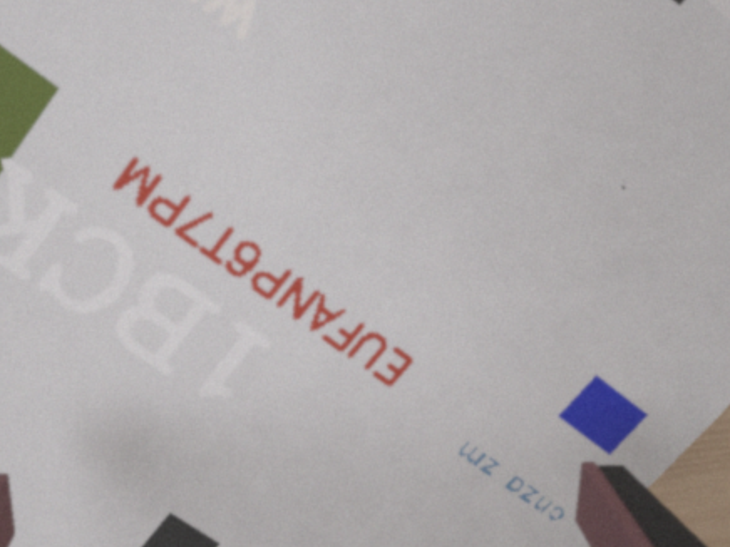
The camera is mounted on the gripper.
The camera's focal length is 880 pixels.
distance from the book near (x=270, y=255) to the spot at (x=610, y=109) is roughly 6 cm
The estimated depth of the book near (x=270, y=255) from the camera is 14 cm.
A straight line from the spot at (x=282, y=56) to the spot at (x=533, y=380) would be 7 cm long.
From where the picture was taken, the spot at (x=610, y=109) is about 13 cm away.
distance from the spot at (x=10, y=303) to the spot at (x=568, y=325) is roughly 9 cm
